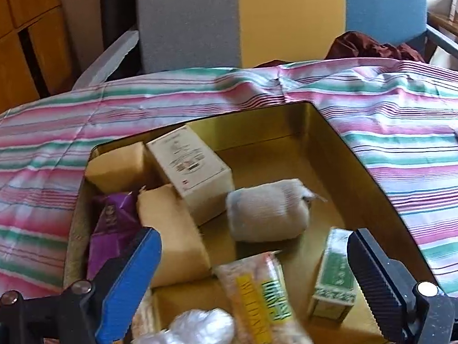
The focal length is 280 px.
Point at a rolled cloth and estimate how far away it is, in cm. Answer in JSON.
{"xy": [267, 215], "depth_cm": 22.6}
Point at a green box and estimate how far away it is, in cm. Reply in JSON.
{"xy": [335, 274], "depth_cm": 18.4}
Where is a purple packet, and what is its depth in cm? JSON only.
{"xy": [110, 226], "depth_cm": 23.3}
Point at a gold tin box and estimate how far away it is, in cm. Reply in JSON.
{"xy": [339, 174], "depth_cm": 29.6}
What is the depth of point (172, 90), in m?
0.469
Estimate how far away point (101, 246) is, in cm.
21.1
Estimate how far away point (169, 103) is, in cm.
44.3
